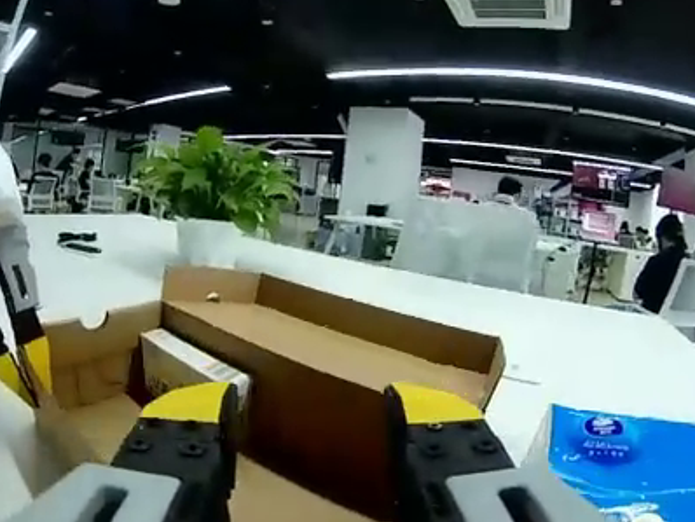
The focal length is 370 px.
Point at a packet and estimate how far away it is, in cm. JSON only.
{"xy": [185, 357], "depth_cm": 28.6}
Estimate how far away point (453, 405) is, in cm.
8.4
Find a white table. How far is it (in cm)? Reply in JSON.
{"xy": [584, 355], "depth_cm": 45.6}
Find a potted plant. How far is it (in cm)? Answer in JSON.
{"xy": [217, 178], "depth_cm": 76.9}
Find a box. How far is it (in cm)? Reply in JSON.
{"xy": [322, 390], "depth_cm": 24.0}
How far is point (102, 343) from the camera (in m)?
0.28
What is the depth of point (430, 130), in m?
5.03
